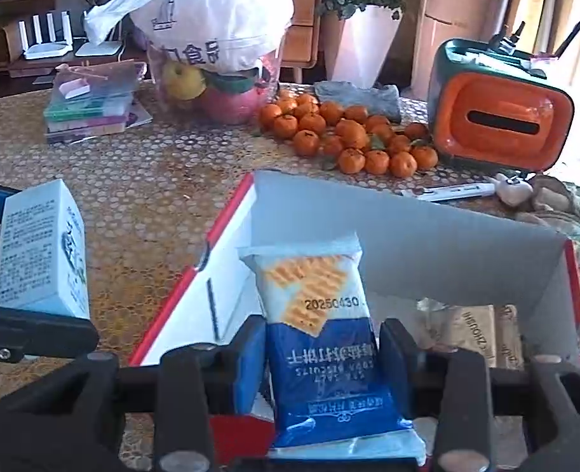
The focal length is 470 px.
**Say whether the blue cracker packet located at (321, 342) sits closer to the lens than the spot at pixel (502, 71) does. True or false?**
true

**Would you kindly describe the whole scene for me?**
Dark gripper fingers are at the bottom of the view, near a blue and white packet above an open box with white inner walls and red edges. The box sits on a brown speckled surface, with another packet inside it. Behind it are a pile of round orange fruits, a clear plastic bag with things in it, and other household items.

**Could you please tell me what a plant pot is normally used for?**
A plant pot is normally used for holding soil so that a plant can grow in it.

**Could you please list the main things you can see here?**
I can see a box holding packets, a pile of small orange fruits, a filled plastic bag, a plant pot and a green and orange object on a speckled surface.

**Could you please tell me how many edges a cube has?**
Twelve edges.

